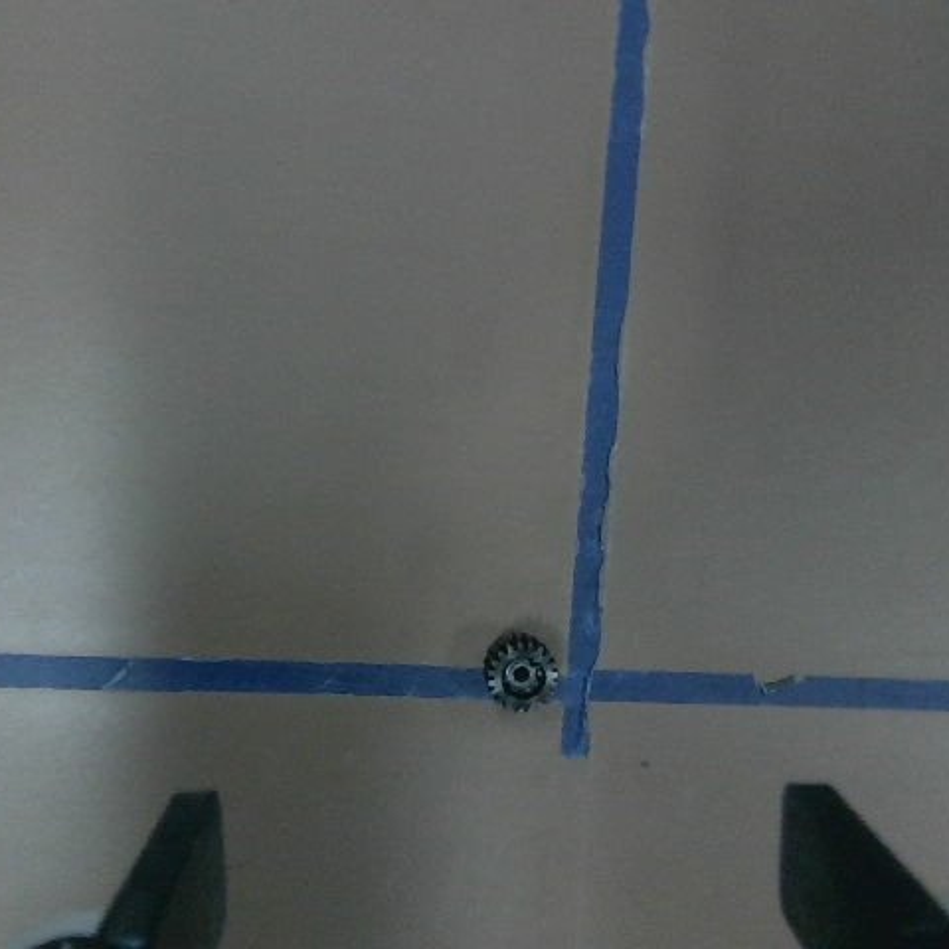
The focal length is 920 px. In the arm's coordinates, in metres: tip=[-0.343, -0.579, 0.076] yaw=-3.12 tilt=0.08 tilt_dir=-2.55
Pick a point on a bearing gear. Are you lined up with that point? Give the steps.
Bearing gear: pixel (522, 673)
Going straight down, the gripper lands at: (441, 641)
Offset right in the image: about 0.025 m
Offset up in the image: about -0.010 m
Image right, in the arm's axes = (cos(yaw), sin(yaw)) = (cos(-3.12), sin(-3.12)) = (-1.000, -0.022)
Image up, in the arm's axes = (-sin(yaw), cos(yaw)) = (0.022, -1.000)
Move = offset right * image right + offset up * image up = 0.025 * (-1.000, -0.022) + (-0.010) * (0.022, -1.000) = (-0.025, 0.009) m
Target = tip + move = (-0.343, -0.579) + (-0.025, 0.009) = (-0.368, -0.570) m
Distance to move = sqrt((-0.025)^2 + 0.009^2) = 0.027 m
Lined up (within 0.02 m)? 0.027 >= 0.02, so no
